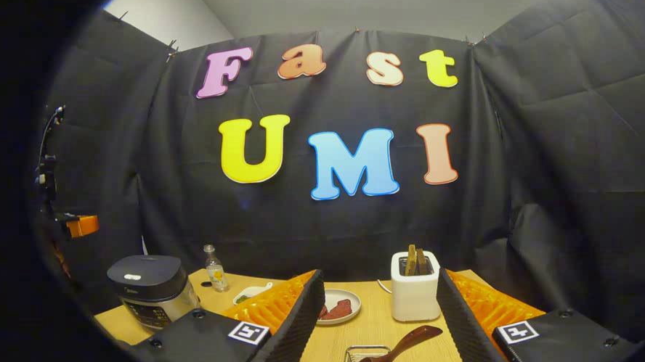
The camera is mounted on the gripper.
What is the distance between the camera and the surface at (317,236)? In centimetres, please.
96 cm
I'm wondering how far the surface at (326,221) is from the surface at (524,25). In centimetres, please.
139 cm
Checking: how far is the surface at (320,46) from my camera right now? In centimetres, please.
106 cm
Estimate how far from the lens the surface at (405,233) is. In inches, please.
36 in
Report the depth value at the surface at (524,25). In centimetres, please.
49 cm
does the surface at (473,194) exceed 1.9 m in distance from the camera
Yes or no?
No
